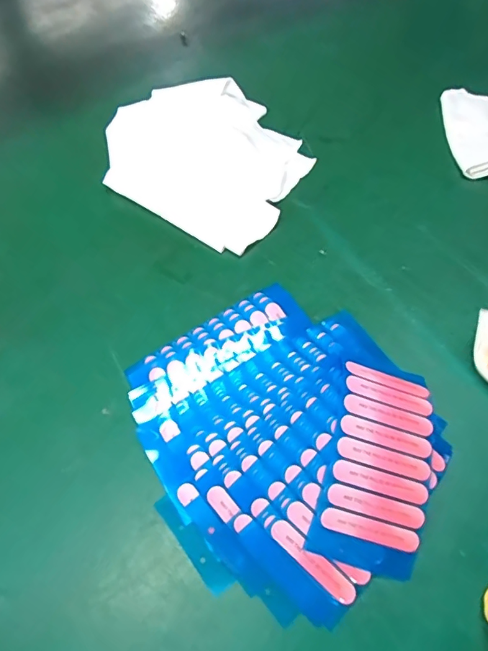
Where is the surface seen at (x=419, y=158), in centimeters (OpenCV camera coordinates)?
(14.0, -13.3, 36.6)

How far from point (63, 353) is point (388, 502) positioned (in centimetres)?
21.5

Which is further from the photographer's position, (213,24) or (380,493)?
(213,24)

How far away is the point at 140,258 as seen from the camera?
0.33 meters

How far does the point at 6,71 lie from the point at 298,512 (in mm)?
476

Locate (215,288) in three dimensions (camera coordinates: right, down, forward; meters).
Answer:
(-0.020, -0.026, 0.321)

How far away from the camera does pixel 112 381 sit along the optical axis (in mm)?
291

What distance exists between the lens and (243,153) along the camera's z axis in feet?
1.23

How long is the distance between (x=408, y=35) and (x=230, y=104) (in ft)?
0.77

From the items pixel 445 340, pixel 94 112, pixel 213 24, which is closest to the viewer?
pixel 445 340

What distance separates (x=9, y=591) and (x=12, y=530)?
0.098ft

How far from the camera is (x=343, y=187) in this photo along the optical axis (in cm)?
36.2

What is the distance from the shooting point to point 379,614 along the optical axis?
22.5 cm

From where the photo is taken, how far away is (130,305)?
1.040 feet

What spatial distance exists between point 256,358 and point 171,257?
4.24 inches

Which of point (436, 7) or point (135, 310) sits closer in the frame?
point (135, 310)

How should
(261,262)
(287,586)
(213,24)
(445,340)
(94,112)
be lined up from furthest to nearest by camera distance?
(213,24) > (94,112) > (261,262) > (445,340) > (287,586)

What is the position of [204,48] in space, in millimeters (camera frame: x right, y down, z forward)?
(-39, -277, 460)

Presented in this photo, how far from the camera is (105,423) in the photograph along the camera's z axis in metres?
0.28

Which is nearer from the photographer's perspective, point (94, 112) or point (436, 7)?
point (94, 112)

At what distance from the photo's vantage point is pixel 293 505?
233 mm

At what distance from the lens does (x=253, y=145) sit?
37.9cm

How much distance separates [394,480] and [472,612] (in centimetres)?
7.0
